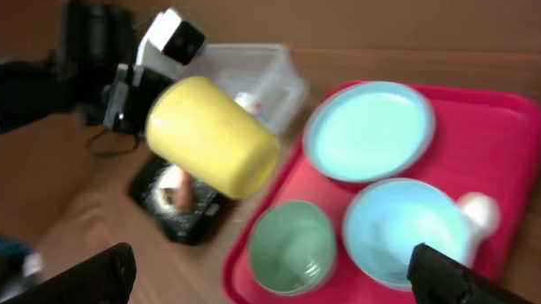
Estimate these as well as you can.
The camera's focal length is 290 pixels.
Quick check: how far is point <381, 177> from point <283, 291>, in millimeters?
195 mm
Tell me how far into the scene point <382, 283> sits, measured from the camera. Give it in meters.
0.315 m
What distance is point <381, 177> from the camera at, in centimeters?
39.0 cm
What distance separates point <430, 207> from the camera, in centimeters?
32.6 cm
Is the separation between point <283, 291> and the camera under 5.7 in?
no
